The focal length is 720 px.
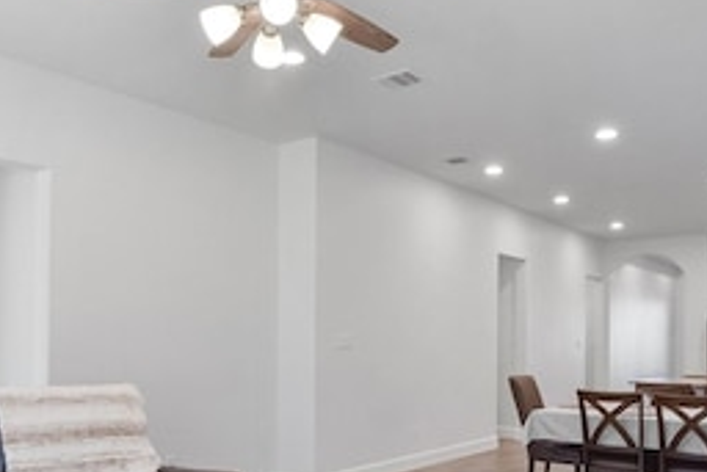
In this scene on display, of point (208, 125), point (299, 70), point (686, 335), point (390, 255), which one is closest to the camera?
point (299, 70)

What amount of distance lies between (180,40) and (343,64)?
964 millimetres

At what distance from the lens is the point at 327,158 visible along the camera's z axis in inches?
238

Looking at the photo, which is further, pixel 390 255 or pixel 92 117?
pixel 390 255

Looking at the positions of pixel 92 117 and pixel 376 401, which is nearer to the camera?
pixel 92 117

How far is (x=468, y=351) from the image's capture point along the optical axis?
7663mm

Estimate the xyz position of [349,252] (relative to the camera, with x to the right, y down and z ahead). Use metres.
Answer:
(-0.05, 0.18, 6.16)

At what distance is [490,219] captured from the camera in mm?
8297

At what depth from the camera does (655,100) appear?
5022 mm

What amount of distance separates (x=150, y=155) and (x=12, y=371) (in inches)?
68.5

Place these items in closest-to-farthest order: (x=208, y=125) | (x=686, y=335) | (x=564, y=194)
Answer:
1. (x=208, y=125)
2. (x=564, y=194)
3. (x=686, y=335)

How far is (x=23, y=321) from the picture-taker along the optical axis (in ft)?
14.6

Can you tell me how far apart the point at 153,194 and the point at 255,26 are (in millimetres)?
2478

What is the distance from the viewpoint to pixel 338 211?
609 centimetres

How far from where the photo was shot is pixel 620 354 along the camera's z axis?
36.8ft

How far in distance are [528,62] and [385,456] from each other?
12.0 feet

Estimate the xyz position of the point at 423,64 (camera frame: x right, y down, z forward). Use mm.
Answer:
(401, -975, 4431)

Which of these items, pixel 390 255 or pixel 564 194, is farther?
pixel 564 194

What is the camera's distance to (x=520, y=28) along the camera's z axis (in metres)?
3.94

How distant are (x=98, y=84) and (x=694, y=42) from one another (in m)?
3.56

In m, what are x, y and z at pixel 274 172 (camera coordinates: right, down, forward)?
(-0.68, -0.49, 6.10)

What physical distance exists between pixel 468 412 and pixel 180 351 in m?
3.67

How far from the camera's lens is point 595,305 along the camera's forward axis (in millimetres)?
11125
